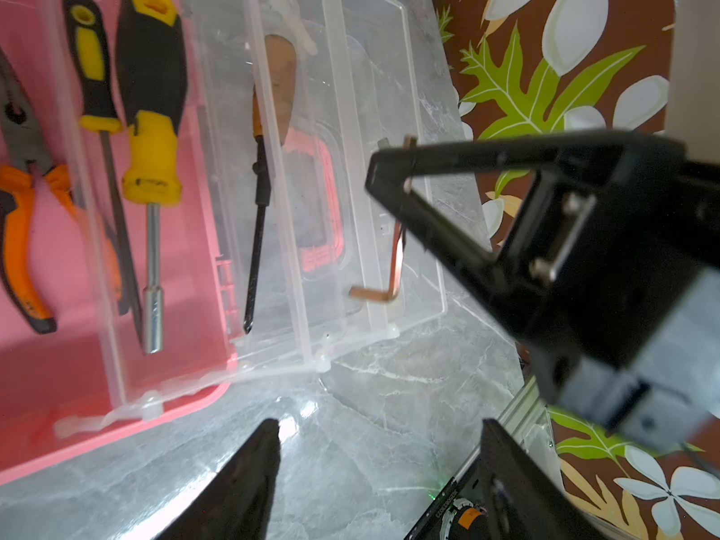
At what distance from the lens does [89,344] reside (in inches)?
8.72

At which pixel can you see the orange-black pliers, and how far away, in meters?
(19, 200), 0.193 meters

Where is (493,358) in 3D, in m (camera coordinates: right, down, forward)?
(0.223, 0.138, 0.492)

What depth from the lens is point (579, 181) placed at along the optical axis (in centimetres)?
8.2

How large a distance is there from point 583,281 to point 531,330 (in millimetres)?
21

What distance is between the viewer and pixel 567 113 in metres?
0.411

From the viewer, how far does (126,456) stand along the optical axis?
23.3 centimetres

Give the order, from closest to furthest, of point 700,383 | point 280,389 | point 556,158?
point 700,383 → point 556,158 → point 280,389

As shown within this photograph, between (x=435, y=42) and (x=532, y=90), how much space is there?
6.33 inches

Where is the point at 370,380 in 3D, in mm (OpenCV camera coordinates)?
(13, 120, 354)

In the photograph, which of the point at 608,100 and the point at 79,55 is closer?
the point at 79,55

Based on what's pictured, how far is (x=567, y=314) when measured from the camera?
0.290 feet

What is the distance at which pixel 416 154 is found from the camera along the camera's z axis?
0.105 metres

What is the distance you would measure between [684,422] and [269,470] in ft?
0.348

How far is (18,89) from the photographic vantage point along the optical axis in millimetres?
196

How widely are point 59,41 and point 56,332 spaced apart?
162 mm

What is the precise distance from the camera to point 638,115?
0.352 meters

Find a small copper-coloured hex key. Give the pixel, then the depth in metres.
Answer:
(395, 261), 0.169 metres
